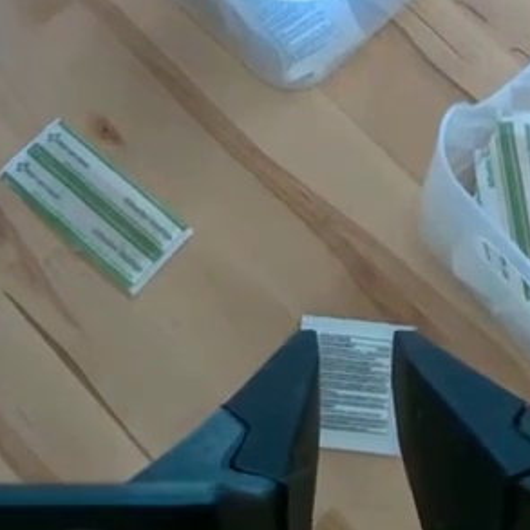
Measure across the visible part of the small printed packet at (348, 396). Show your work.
Real size ≈ 5.6 cm
Edge pixels: (343, 449), (356, 320)
Apparent size = √((356 − 343)² + (449 − 320)²) = 130 px
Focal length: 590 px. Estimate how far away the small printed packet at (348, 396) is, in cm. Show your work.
Distance = focal length × real size / apparent size = 590 × 5.6 / 130 = 25.4 cm
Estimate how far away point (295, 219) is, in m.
0.277
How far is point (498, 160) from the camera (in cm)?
27.0
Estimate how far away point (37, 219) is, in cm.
27.1
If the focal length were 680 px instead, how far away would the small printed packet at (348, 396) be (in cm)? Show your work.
Distance = focal length × real size / apparent size = 680 × 5.6 / 130 = 29.3 cm
